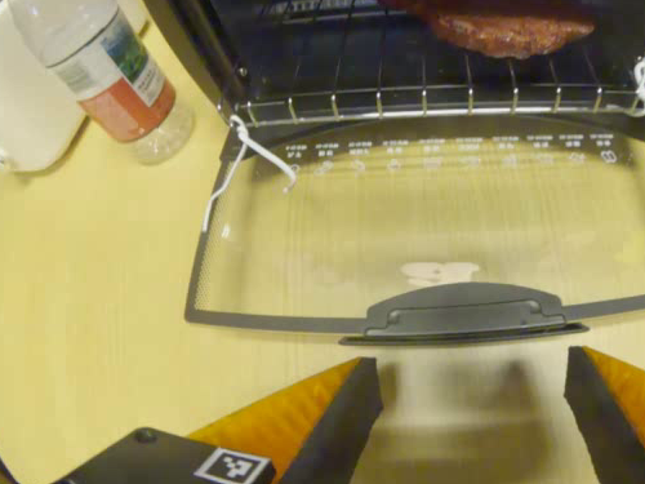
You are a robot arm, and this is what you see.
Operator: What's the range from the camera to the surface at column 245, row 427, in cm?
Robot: 11.0 cm
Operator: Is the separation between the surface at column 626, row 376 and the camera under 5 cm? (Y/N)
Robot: N
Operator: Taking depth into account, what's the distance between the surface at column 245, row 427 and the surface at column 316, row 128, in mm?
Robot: 185 mm
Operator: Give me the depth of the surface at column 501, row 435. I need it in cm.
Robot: 17.4 cm
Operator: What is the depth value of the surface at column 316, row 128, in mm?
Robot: 234 mm
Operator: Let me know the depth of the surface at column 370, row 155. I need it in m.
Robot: 0.245 m
